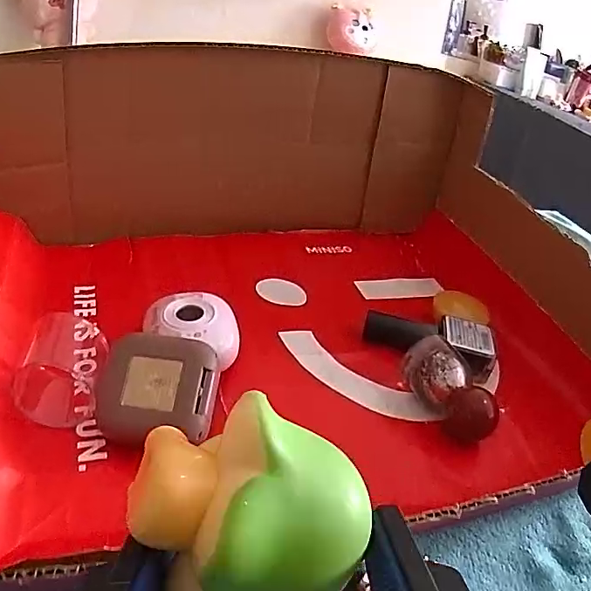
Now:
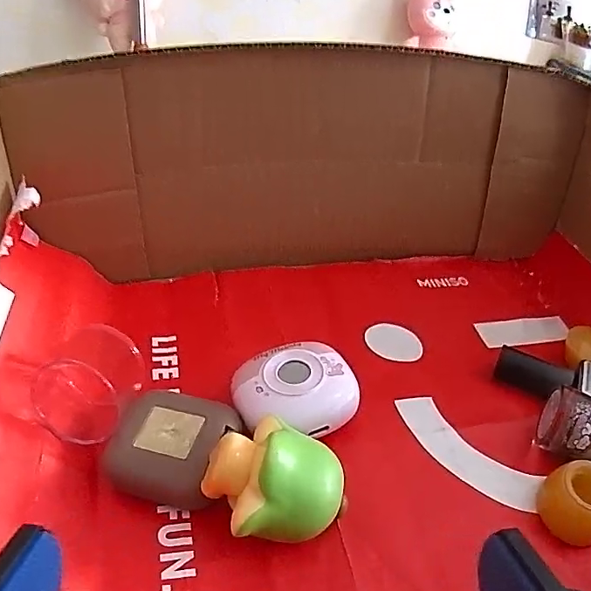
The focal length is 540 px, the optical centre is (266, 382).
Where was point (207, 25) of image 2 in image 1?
[135, 36]
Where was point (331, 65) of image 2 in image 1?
[235, 61]
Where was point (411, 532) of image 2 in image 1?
hidden
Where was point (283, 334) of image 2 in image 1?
[186, 285]
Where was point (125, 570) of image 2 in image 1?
[47, 453]
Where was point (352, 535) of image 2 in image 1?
hidden
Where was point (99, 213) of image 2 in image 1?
[34, 182]
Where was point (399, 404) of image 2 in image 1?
[282, 335]
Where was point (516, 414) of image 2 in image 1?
[387, 346]
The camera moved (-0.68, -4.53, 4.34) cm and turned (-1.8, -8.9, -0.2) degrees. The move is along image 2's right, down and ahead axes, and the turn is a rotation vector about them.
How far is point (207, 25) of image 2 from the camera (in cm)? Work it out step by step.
Same point in image 1: (135, 36)
Lens distortion: too large to triangulate
Estimated depth ≈ 104.6 cm
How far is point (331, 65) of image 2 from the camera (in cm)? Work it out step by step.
Same point in image 1: (235, 61)
Lens distortion: too large to triangulate
Estimated depth ≈ 24.3 cm
